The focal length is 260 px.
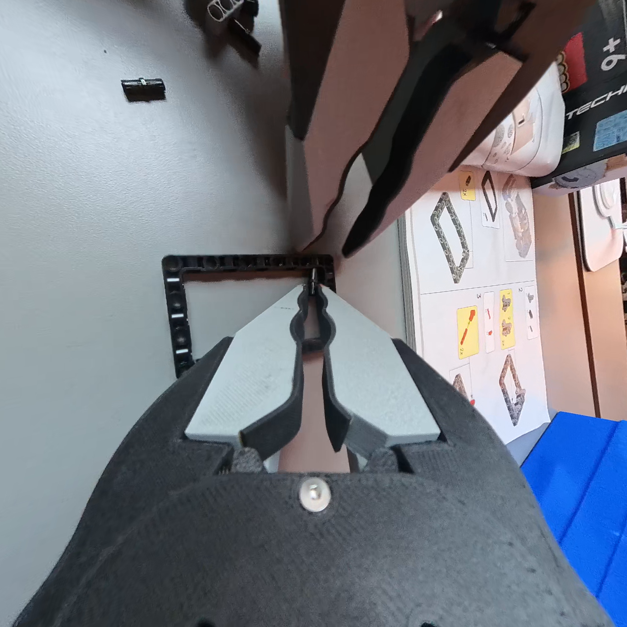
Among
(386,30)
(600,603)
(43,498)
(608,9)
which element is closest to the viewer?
(386,30)

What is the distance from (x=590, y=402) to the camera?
377 millimetres

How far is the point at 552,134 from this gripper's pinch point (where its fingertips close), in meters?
0.263

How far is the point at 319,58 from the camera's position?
7.4 centimetres

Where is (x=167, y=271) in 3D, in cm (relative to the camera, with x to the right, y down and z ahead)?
(-6.5, -1.9, 11.7)

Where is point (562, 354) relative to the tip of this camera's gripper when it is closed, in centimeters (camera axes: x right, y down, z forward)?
(31.2, 6.5, 17.6)

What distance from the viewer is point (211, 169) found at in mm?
129

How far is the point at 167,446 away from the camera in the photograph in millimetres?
61

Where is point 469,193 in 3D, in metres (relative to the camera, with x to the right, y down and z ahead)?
(0.131, -0.101, 0.222)

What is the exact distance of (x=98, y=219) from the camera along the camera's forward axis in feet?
0.354

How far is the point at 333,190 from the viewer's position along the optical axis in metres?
0.109

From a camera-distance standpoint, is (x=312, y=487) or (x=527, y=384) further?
(x=527, y=384)

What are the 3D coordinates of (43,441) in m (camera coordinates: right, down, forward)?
(-0.103, 0.049, 0.100)

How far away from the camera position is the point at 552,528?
21.7cm

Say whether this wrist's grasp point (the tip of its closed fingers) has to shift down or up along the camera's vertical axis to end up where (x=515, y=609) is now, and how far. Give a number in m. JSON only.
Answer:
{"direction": "down", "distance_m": 0.056}

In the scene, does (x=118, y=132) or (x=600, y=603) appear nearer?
(x=118, y=132)

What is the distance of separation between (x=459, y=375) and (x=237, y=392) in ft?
0.676

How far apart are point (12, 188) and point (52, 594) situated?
0.126 metres

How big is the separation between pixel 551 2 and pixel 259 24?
5.17 inches

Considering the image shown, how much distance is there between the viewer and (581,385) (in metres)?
0.360

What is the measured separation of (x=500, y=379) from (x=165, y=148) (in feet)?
1.015

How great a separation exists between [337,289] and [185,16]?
150 mm

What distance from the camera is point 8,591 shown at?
0.096 metres

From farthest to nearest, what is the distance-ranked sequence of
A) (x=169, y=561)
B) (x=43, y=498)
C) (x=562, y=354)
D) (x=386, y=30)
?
(x=562, y=354) > (x=43, y=498) > (x=386, y=30) > (x=169, y=561)

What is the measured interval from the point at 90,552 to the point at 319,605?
0.040m

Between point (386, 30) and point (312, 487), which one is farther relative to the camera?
point (386, 30)

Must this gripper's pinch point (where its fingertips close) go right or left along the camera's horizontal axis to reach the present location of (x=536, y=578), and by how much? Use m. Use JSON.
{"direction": "right", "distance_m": 0.035}
